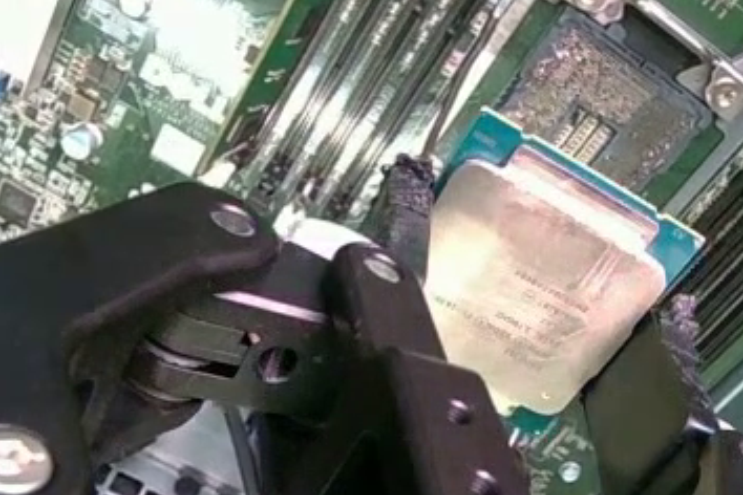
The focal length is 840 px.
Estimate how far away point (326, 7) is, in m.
0.213
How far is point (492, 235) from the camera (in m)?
0.139
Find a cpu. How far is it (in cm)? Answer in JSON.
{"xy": [534, 296], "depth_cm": 14.5}
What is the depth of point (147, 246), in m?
0.091
